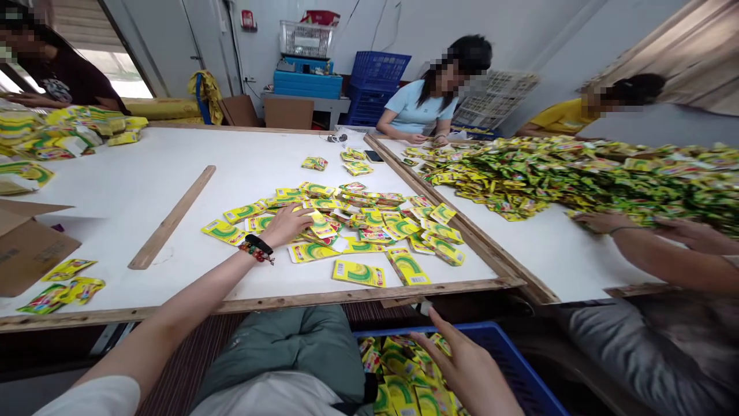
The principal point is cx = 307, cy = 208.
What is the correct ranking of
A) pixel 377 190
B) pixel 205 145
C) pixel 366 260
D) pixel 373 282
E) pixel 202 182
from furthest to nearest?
pixel 205 145
pixel 377 190
pixel 202 182
pixel 366 260
pixel 373 282

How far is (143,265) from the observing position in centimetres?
38.2

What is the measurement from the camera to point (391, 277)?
0.411 metres

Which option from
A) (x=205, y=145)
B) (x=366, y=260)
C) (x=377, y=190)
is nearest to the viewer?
(x=366, y=260)

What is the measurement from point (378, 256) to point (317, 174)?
48.0cm

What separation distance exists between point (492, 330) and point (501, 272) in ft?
1.135

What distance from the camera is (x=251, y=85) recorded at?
93.18 inches

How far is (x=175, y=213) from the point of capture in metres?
0.497

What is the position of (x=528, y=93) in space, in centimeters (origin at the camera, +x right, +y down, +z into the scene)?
(282.9, -194.7, 230.7)

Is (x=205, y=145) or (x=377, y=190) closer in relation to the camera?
(x=377, y=190)

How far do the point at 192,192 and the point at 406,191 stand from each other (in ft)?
2.540

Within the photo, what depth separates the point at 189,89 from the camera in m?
1.486

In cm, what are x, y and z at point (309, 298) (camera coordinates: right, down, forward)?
(0.3, 22.7, 34.2)

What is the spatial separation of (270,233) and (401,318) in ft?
3.306

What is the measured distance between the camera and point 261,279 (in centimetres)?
38.3

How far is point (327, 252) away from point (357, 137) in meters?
0.993

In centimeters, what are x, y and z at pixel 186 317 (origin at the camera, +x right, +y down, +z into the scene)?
(-17.0, 20.4, 25.3)

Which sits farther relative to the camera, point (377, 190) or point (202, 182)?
point (377, 190)

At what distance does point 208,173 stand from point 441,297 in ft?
4.507

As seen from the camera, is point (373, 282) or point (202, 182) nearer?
point (373, 282)

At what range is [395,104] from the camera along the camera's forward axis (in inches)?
43.00

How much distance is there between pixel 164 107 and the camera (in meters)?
1.620

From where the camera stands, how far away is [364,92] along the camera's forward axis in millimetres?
2074
